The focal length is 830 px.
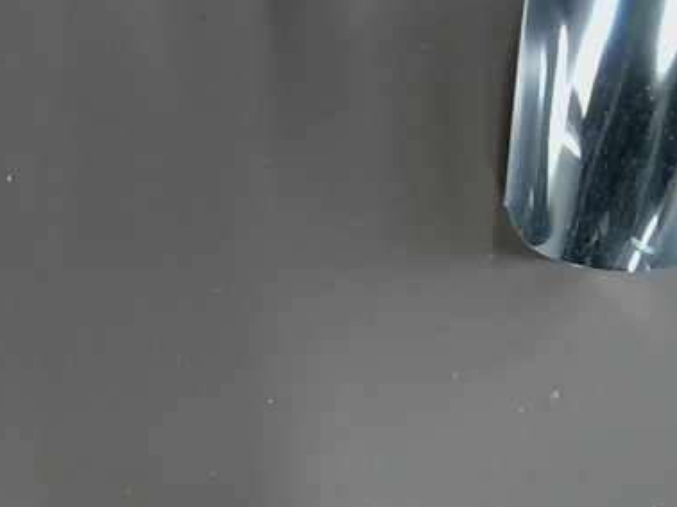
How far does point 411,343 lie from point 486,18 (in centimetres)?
11.8

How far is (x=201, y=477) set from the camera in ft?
0.98

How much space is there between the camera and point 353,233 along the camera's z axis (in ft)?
0.97

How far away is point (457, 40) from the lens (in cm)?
29.4

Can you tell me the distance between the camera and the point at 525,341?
29.9 cm

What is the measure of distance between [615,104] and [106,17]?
0.18m

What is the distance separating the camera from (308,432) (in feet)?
0.98

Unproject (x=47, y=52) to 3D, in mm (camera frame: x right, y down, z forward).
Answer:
(-104, -72, 292)

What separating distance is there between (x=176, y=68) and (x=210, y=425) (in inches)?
5.08

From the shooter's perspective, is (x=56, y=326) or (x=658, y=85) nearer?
(x=658, y=85)

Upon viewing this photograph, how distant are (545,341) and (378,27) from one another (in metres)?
0.13

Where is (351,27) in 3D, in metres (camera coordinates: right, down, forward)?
(0.005, -0.080, 0.294)

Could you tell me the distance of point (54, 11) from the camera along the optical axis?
292 mm

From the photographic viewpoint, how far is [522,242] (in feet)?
0.97

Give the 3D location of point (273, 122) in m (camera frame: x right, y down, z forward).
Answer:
(-0.023, -0.047, 0.294)

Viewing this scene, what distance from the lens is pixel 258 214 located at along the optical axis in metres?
0.29

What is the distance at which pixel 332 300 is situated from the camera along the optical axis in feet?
0.97

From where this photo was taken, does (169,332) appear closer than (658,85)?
No

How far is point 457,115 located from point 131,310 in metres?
0.14

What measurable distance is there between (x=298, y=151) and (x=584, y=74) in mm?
99
